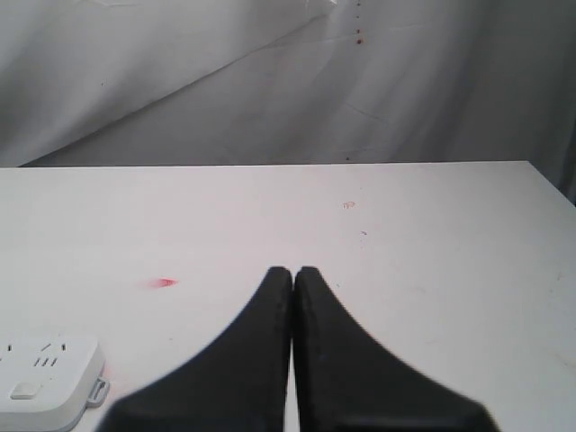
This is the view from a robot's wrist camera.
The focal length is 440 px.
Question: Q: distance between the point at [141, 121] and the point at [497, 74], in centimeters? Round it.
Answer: About 73 centimeters, straight-line.

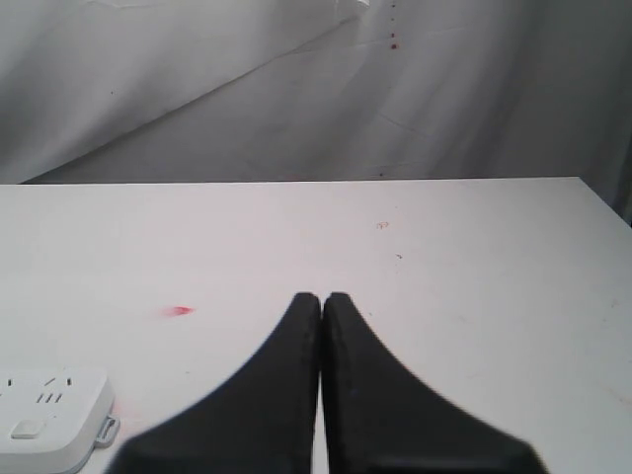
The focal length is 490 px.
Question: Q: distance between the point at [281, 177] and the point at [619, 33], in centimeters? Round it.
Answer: About 65 centimeters, straight-line.

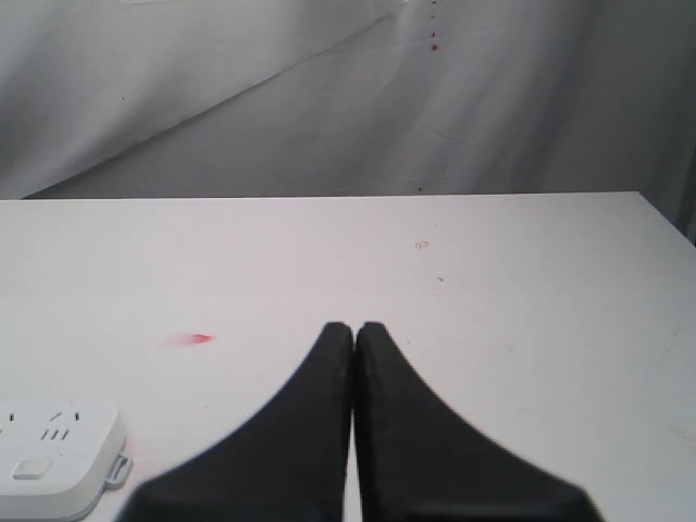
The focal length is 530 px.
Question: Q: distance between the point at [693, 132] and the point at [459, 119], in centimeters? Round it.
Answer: About 40 centimeters, straight-line.

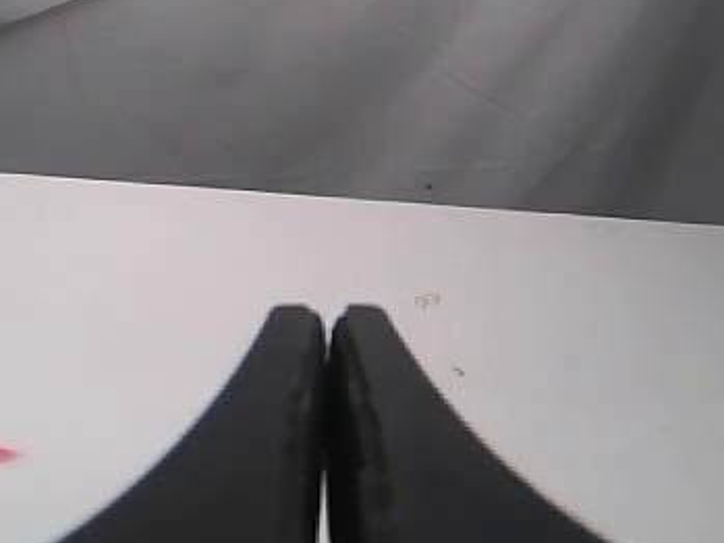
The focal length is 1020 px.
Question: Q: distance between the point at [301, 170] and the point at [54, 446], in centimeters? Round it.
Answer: About 58 centimeters, straight-line.

